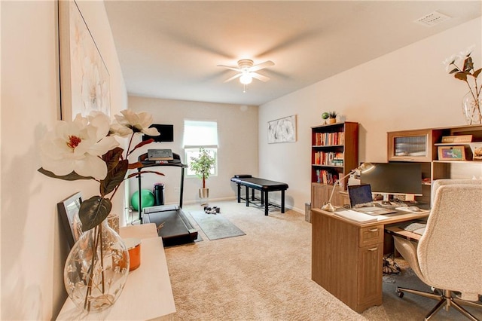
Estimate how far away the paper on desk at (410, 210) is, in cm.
227.7
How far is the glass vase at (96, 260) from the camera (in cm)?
78.1
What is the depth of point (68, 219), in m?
0.90
